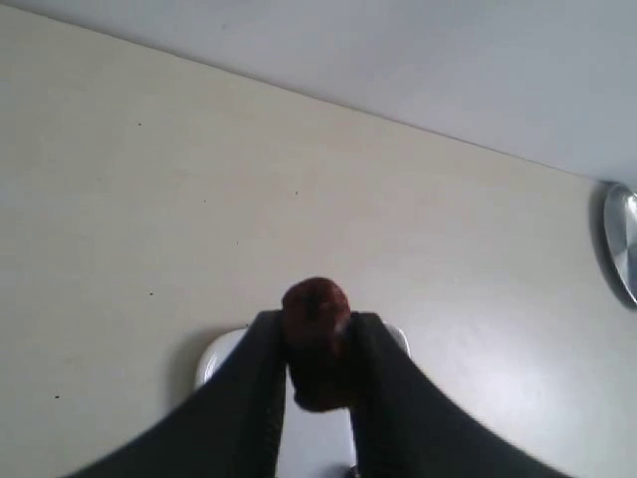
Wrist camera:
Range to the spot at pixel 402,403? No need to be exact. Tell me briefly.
About 8 centimetres from the camera.
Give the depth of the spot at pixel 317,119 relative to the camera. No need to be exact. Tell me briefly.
Close to 44 centimetres.
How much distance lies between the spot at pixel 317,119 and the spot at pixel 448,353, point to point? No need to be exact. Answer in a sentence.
I get 25 centimetres.
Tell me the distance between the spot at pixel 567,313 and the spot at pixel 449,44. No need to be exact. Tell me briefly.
Best guess: 40 centimetres.
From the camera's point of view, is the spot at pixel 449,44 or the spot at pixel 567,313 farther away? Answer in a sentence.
The spot at pixel 567,313 is further away.
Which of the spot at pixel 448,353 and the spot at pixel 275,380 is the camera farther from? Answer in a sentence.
The spot at pixel 448,353 is farther.
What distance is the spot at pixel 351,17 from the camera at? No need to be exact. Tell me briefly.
Looks like 35 centimetres.
